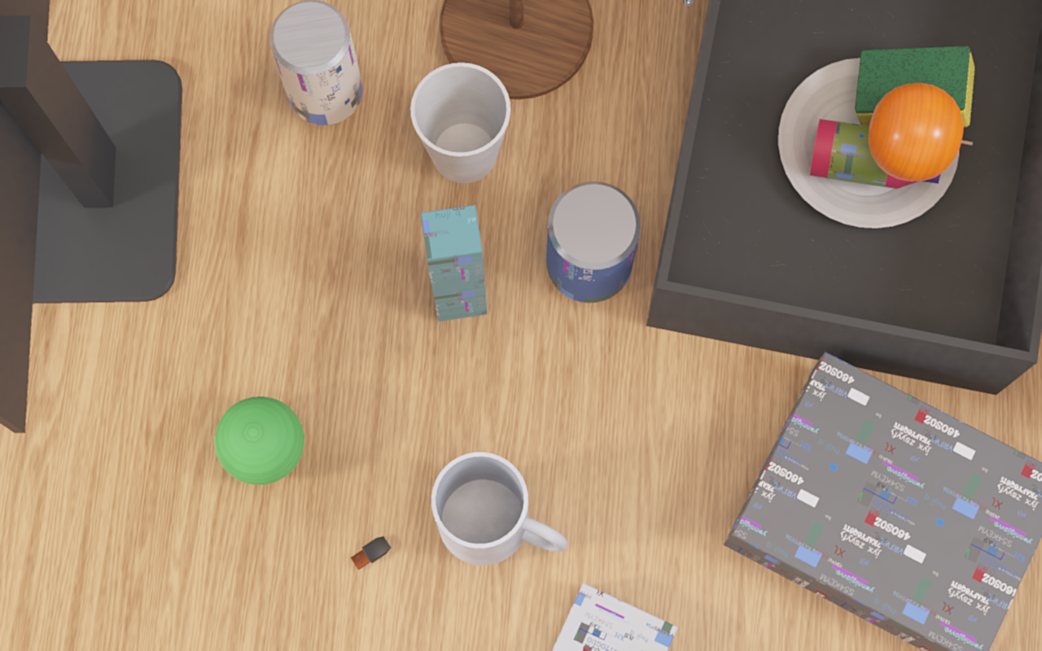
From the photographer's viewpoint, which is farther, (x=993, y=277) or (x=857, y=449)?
(x=993, y=277)

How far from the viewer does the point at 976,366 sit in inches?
54.51

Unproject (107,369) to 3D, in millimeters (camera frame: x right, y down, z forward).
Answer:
(-350, 37, 1462)

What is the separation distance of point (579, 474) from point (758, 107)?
1.191 feet

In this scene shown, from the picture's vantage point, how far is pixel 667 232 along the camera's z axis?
1366mm

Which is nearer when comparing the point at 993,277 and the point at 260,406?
the point at 260,406

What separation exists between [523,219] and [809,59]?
0.961ft

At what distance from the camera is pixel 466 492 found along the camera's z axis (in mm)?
1431

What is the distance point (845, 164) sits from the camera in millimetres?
1451

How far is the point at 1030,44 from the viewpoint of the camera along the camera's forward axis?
153.3 centimetres

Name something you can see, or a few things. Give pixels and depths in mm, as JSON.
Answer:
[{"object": "cup", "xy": [461, 120], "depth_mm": 1507}, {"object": "ball", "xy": [259, 440], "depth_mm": 1373}]

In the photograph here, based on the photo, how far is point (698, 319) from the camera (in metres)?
1.417

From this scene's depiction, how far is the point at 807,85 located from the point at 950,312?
9.15 inches

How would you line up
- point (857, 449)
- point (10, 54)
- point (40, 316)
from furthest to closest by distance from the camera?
point (40, 316) → point (857, 449) → point (10, 54)

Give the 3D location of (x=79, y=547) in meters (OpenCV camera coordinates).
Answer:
(-0.364, 0.183, 1.424)

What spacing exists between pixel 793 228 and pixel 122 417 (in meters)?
0.593

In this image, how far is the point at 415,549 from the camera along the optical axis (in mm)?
1423

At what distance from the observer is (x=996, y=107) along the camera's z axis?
1.518 meters
